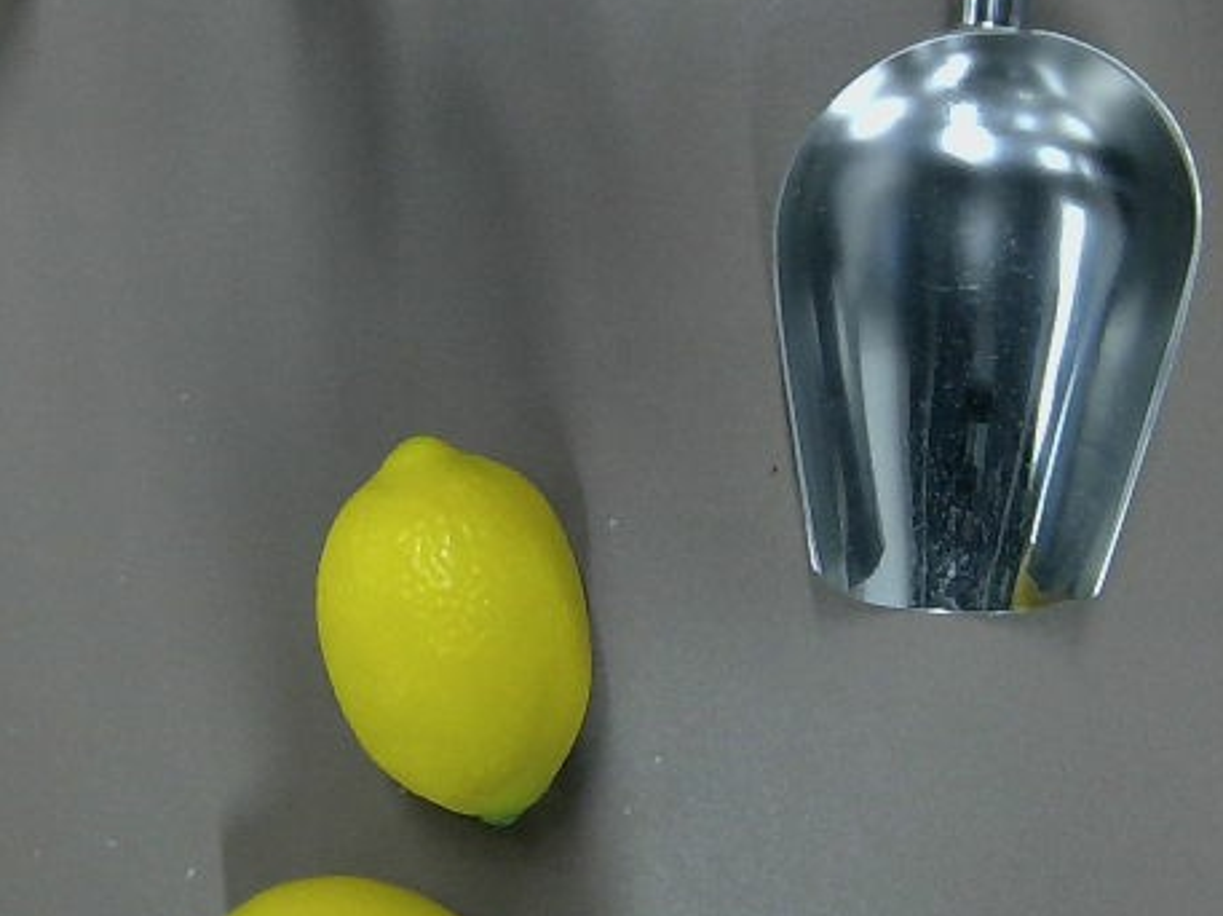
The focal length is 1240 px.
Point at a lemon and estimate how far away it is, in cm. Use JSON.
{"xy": [450, 593], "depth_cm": 28.2}
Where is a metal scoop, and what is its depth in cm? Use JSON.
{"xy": [986, 218], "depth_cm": 29.5}
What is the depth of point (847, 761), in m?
0.331
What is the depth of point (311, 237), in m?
0.353
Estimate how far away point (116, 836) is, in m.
0.352
